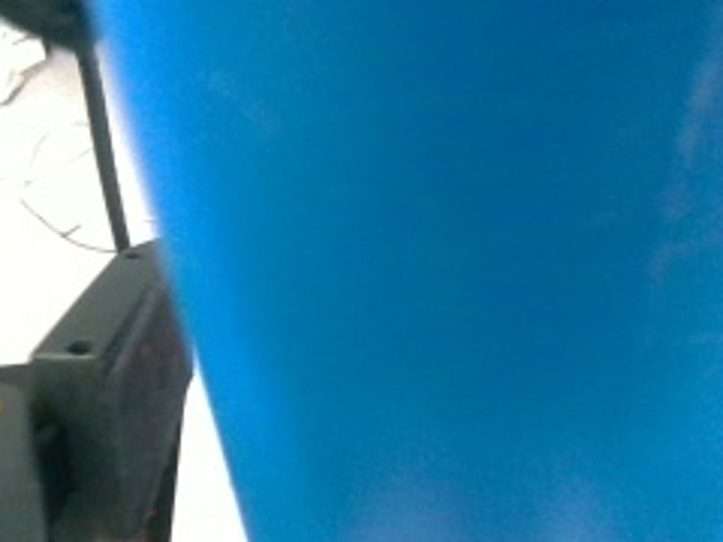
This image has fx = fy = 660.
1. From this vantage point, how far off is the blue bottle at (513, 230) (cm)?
approximately 4.1 cm
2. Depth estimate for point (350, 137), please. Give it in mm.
approximately 37 mm
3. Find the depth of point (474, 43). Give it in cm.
approximately 3.4 cm
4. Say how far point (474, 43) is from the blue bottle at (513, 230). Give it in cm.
approximately 1.2 cm
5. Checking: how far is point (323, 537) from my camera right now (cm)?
approximately 6.1 cm
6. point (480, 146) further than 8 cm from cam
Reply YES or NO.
NO
